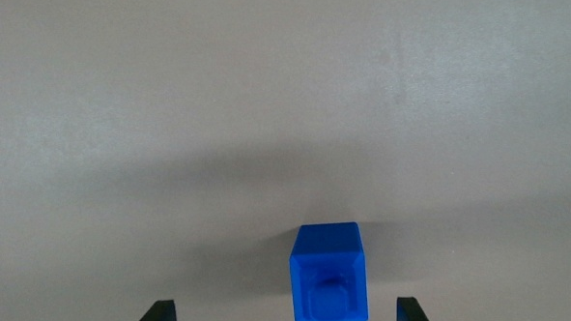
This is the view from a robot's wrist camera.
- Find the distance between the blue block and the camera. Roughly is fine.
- Roughly 23 centimetres
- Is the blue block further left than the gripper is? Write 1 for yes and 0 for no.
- 0
